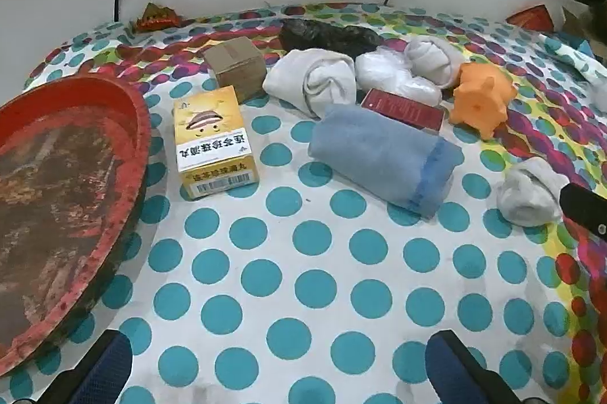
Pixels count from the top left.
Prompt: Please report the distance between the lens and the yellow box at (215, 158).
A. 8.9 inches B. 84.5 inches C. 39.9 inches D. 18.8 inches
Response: A. 8.9 inches

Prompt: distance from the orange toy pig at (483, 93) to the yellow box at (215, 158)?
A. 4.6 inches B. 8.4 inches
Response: B. 8.4 inches

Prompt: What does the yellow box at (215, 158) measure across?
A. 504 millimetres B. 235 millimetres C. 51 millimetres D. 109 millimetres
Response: C. 51 millimetres

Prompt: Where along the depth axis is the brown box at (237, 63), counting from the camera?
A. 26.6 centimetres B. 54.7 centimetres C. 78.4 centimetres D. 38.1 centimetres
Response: A. 26.6 centimetres

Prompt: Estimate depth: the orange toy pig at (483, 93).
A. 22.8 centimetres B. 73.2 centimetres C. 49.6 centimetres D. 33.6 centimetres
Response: A. 22.8 centimetres

